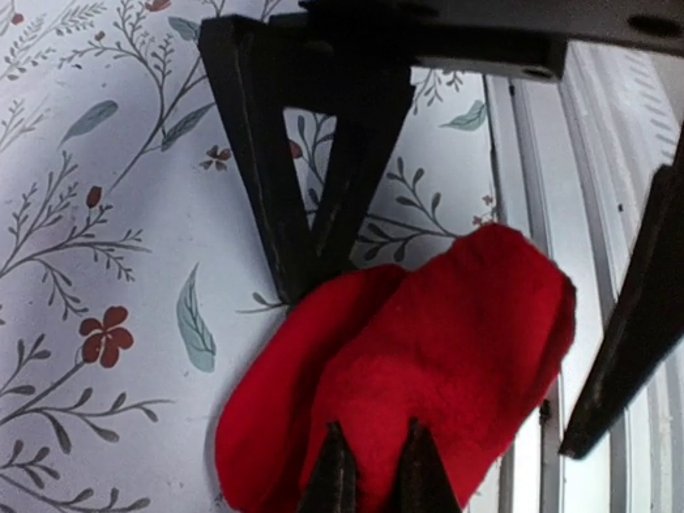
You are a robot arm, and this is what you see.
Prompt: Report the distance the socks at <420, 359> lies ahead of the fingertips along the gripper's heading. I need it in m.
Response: 0.007m

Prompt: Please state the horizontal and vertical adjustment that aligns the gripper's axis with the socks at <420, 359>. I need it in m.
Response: right 0.009m, up 0.022m

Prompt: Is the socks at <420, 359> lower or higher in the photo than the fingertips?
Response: higher

